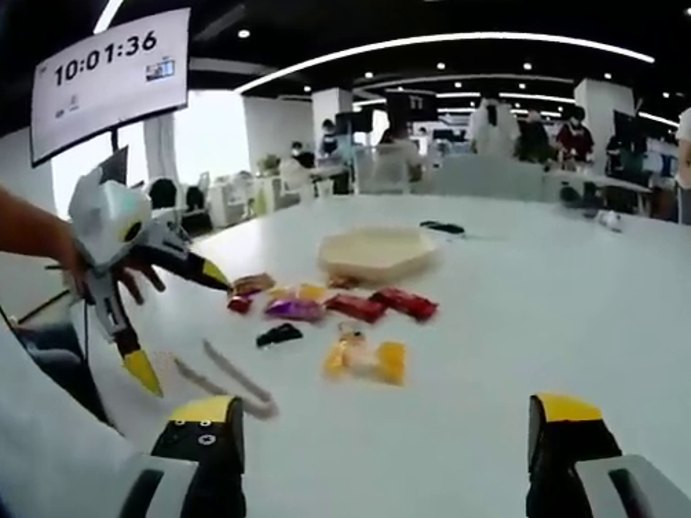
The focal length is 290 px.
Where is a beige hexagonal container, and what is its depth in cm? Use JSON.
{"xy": [379, 255], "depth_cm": 53.9}
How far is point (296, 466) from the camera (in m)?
0.17
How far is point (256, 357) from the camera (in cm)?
28.3
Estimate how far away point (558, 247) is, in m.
0.55
